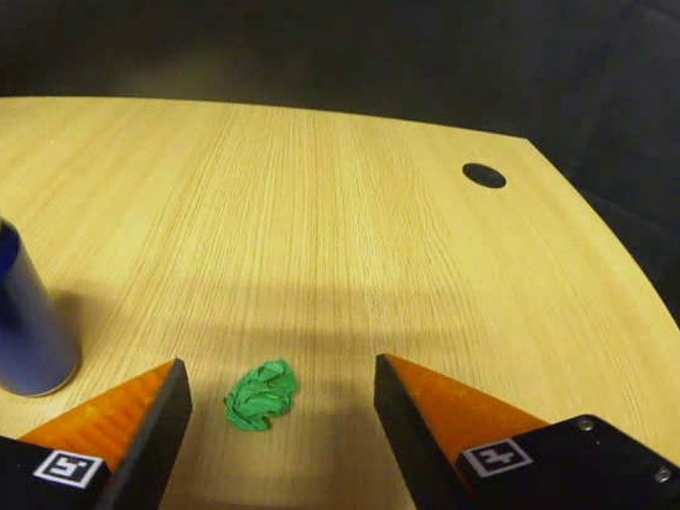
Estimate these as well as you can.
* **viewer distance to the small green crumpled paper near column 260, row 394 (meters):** 0.184
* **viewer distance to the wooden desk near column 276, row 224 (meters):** 0.309
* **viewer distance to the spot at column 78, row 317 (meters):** 0.203
